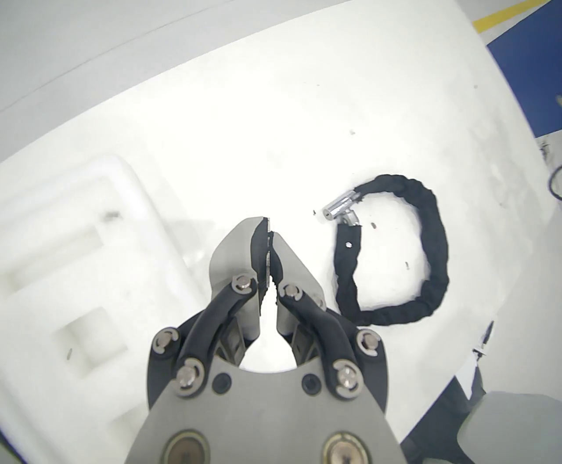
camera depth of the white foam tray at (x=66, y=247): 0.175 metres
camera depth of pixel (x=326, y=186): 0.279 metres
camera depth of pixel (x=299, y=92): 0.278 metres
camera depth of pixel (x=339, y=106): 0.293 metres
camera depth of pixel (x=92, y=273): 0.180 metres
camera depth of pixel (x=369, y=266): 0.289 metres
